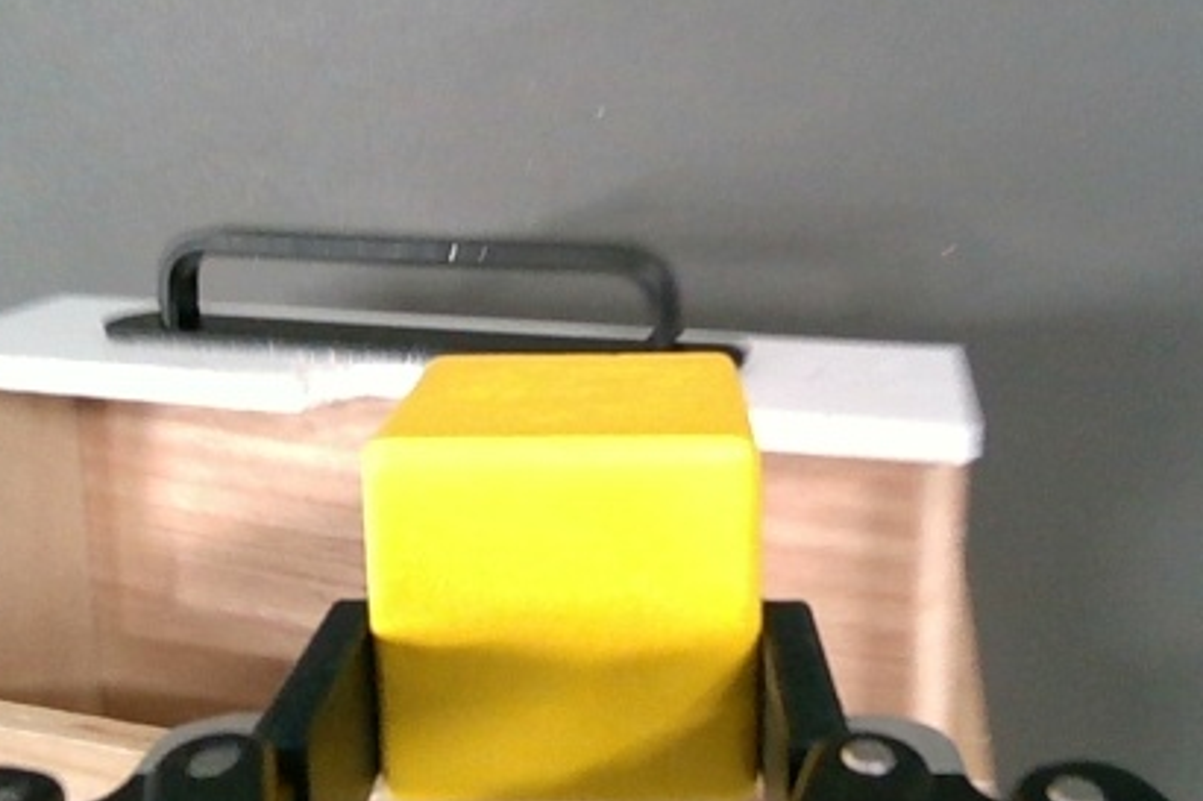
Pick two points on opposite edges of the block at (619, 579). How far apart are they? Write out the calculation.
Physical size ≈ 4.7 cm
Edge pixels: (368, 579), (758, 579)
Size in the image = 758 − 368 = 390 px
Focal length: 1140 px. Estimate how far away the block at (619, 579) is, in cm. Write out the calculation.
Depth = focal length × physical size ÷ size in the image = 1140 × 4.7 ÷ 390 = 13.7 cm
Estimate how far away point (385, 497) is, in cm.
13.6
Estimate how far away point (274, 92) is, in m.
0.495
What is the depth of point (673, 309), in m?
0.346
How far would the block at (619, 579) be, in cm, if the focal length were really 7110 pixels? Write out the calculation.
Depth = focal length × physical size ÷ size in the image = 7110 × 4.7 ÷ 390 = 85.7 cm
